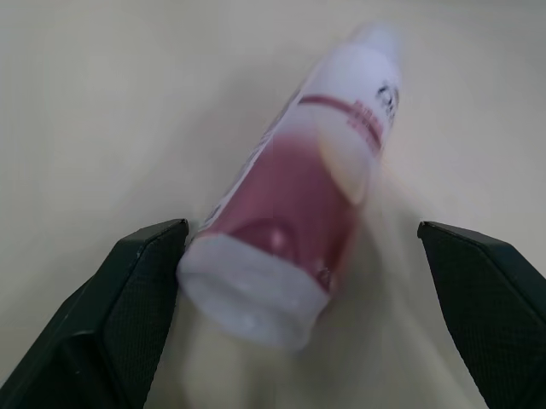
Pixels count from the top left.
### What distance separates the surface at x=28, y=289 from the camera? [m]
about 0.09 m

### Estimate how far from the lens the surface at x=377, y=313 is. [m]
about 0.11 m

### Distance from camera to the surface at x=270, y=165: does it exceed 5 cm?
yes

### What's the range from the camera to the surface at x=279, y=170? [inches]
about 4 in

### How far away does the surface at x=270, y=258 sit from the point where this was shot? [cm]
about 8 cm

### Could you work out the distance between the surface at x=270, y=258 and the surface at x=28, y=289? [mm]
about 71 mm

